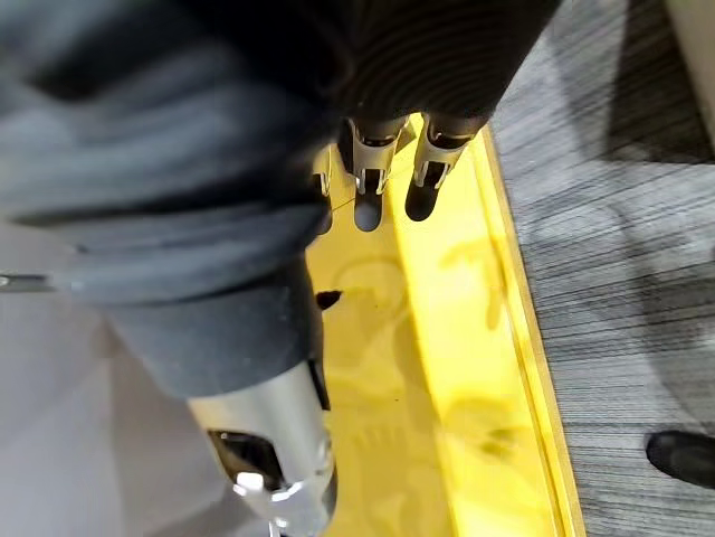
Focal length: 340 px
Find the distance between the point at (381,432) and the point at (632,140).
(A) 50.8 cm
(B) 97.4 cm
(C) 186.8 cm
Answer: A
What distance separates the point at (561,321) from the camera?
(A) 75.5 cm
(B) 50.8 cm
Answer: B
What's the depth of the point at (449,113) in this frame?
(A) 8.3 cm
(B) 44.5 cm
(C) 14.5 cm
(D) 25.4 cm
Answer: A
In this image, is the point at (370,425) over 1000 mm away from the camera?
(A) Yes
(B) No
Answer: B
